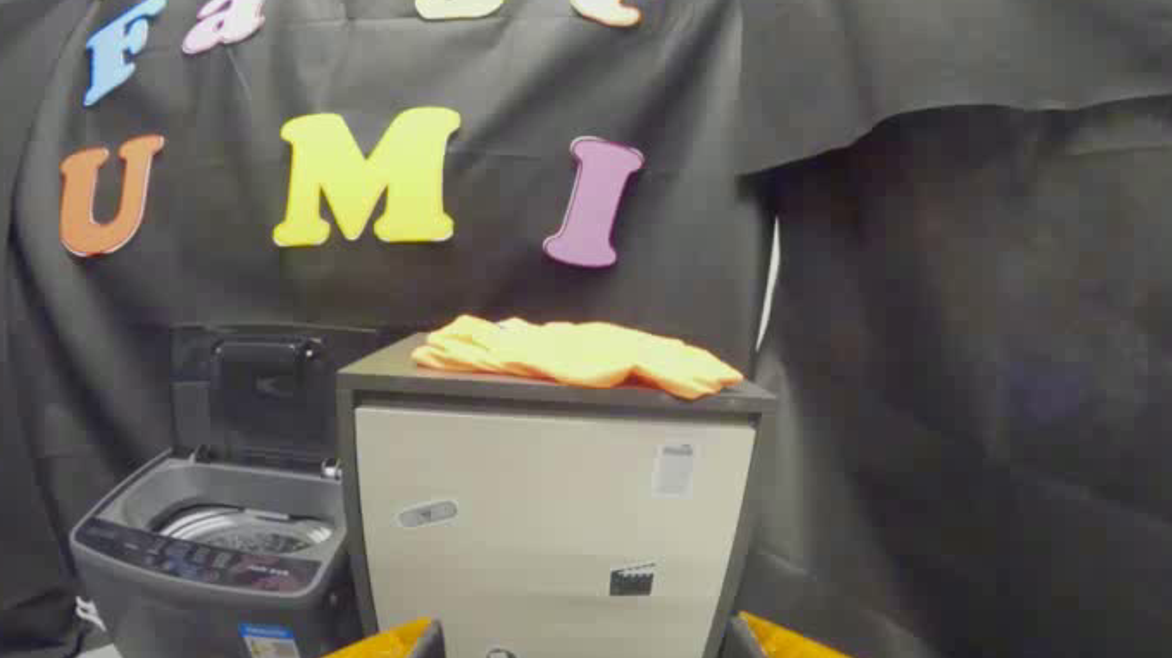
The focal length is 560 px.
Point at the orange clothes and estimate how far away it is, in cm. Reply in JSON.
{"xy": [576, 353], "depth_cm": 49.8}
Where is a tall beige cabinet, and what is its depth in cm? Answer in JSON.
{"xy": [550, 593], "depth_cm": 50.2}
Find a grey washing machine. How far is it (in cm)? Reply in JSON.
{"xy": [214, 586], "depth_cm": 42.6}
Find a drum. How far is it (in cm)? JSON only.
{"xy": [247, 527], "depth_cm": 65.9}
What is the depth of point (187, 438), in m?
0.688
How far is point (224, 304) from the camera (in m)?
0.919
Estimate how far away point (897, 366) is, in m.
0.697
